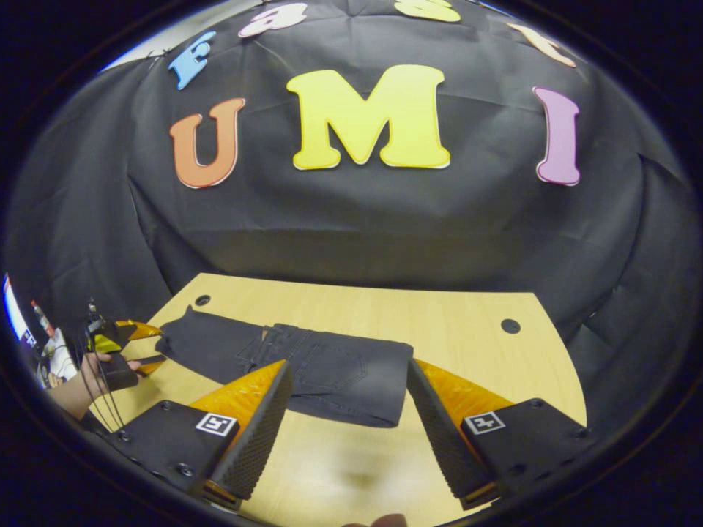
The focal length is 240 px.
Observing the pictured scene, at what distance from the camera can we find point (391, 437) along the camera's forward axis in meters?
0.272

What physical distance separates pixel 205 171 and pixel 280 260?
40.4 centimetres

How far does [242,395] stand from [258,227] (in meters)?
0.603

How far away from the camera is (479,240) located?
52.4 cm

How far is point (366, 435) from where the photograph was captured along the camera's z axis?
281mm

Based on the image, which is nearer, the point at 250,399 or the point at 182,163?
the point at 250,399

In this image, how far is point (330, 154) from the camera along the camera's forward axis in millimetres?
492

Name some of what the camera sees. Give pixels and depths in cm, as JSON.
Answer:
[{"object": "table", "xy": [487, 351], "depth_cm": 40.9}, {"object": "jeans", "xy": [318, 373], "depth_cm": 36.9}, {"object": "folded waist", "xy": [348, 377], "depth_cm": 36.1}]

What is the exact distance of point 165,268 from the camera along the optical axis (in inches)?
30.98

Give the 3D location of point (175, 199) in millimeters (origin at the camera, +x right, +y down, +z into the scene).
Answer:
(-614, -261, 621)

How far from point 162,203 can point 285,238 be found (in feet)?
1.817

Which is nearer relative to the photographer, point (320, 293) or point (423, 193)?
point (423, 193)

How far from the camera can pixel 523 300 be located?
0.539m

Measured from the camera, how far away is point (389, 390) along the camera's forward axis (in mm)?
335

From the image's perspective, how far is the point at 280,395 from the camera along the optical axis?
0.355ft

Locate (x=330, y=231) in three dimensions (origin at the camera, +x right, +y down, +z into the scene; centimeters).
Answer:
(-5.3, -9.2, 59.1)

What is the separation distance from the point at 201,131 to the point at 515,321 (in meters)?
1.067

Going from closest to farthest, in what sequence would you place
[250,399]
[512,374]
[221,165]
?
[250,399], [512,374], [221,165]
